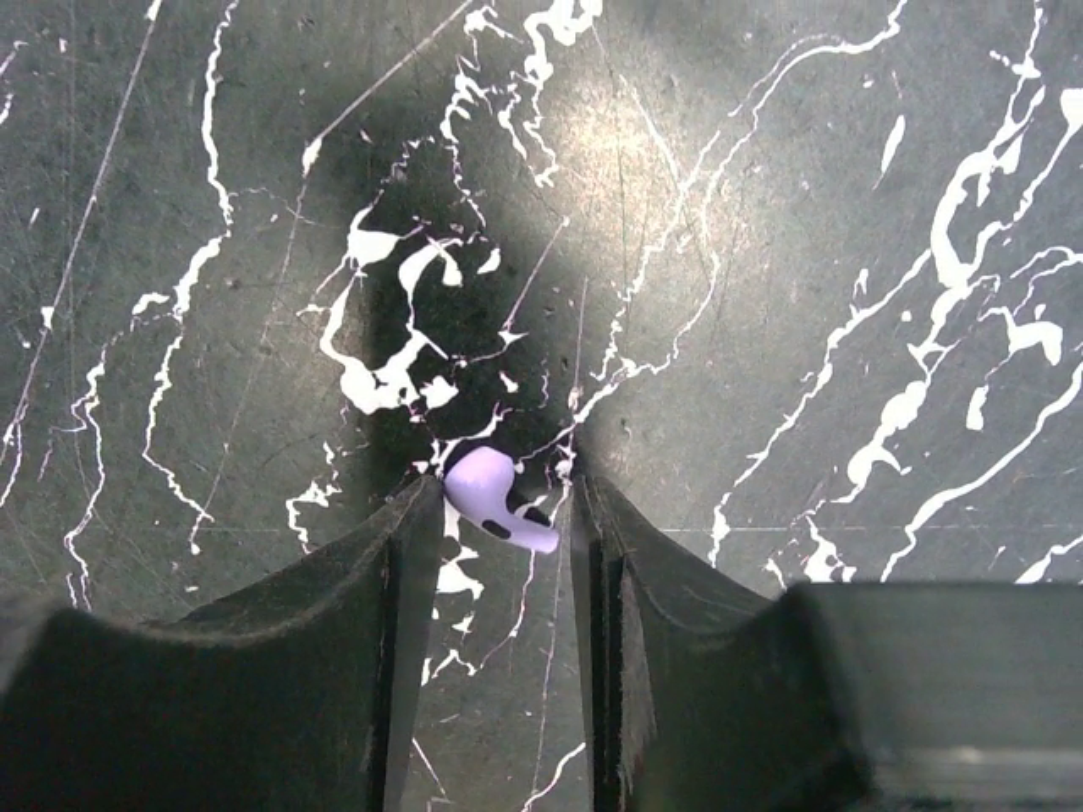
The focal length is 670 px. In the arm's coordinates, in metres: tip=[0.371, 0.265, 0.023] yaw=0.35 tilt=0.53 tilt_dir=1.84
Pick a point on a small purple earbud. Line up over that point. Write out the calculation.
Small purple earbud: at (496, 498)
Spot straight below the gripper: (506, 478)
Gap right in the image ≈ -0.002 m
Gap up in the image ≈ -0.005 m
Image right, in the arm's axes = (cos(yaw), sin(yaw)) = (cos(0.35), sin(0.35)) = (0.939, 0.343)
Image up, in the arm's axes = (-sin(yaw), cos(yaw)) = (-0.343, 0.939)
Move = gap right * image right + gap up * image up = -0.002 * (0.939, 0.343) + (-0.005) * (-0.343, 0.939) = (0.000, -0.005) m
Goal = tip + move = (0.371, 0.265) + (0.000, -0.005) = (0.371, 0.260) m
Length of the move = sqrt(0.000^2 + (-0.005)^2) = 0.005 m
Lined up before moving (within 0.02 m)? 0.005 < 0.02, so yes
